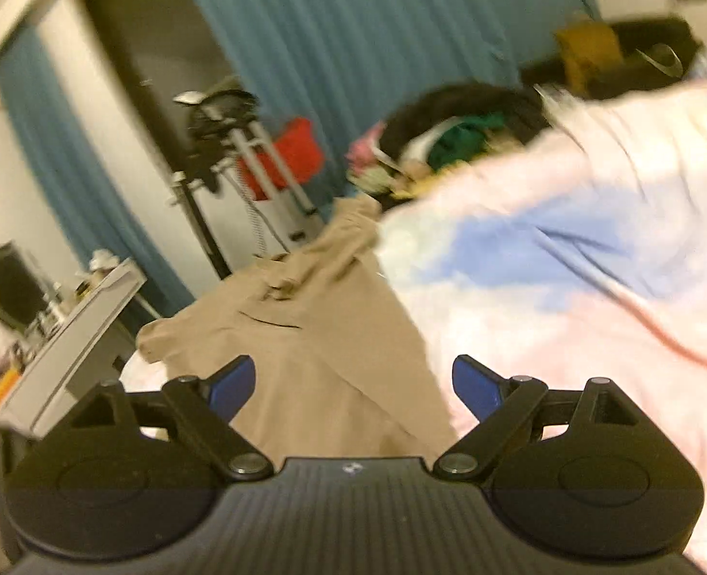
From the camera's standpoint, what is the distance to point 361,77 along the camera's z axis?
1.309 metres

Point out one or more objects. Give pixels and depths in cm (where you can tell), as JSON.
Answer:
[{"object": "red bag", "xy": [271, 168]}, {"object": "white table", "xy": [73, 332], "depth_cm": 110.2}, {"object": "blue curtain", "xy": [348, 48], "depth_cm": 124.2}, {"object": "bed cover", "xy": [565, 274], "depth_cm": 30.2}, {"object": "tan garment", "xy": [310, 323], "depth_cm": 42.2}]

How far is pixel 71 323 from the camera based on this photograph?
43.59 inches

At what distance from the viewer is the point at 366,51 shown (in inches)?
49.13

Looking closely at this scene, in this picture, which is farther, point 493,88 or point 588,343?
point 493,88

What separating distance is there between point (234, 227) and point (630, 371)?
68.88 inches

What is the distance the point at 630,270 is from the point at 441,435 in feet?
0.729

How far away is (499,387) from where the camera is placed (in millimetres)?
101

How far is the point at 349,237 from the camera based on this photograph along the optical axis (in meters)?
0.541

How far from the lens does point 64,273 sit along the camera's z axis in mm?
1509

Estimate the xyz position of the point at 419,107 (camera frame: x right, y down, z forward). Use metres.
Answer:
(0.215, -0.580, 1.044)

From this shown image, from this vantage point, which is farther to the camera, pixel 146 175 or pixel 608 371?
pixel 146 175

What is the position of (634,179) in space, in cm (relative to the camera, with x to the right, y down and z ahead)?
(35.4, -13.2, 33.2)

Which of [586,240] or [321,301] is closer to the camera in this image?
[586,240]

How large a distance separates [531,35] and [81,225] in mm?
2473

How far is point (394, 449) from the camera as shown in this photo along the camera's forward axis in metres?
0.248

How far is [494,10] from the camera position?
110.8 cm

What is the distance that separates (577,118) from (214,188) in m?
1.554
